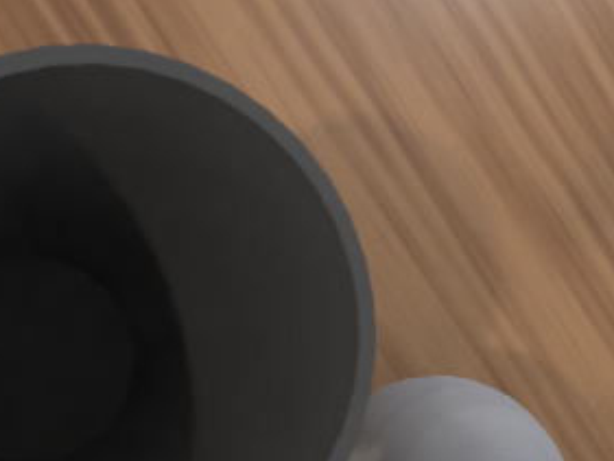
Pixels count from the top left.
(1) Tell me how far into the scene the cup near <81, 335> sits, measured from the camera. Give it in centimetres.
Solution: Around 22 cm.
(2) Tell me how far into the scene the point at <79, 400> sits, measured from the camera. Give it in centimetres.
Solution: Around 22 cm.
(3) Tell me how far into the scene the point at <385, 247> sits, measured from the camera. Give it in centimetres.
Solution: Around 27 cm.
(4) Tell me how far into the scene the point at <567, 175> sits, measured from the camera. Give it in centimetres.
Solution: Around 30 cm.
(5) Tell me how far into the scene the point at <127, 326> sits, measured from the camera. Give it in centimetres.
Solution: Around 23 cm.
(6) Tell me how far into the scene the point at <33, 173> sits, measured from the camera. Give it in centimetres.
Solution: Around 16 cm.
